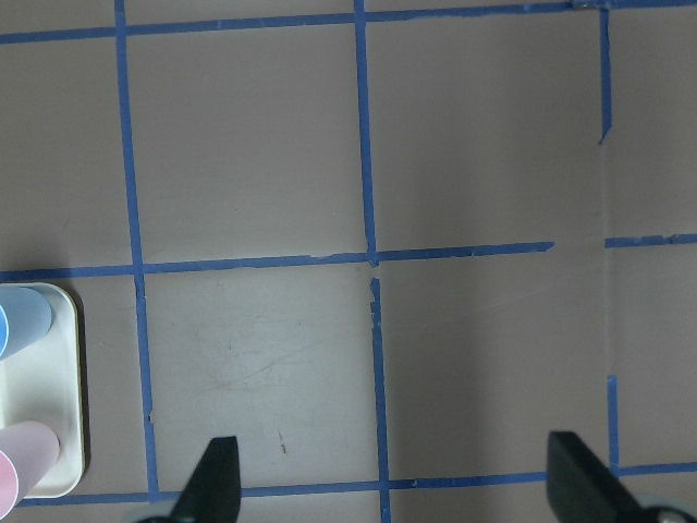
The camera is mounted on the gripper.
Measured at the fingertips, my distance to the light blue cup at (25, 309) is 44.2 cm.
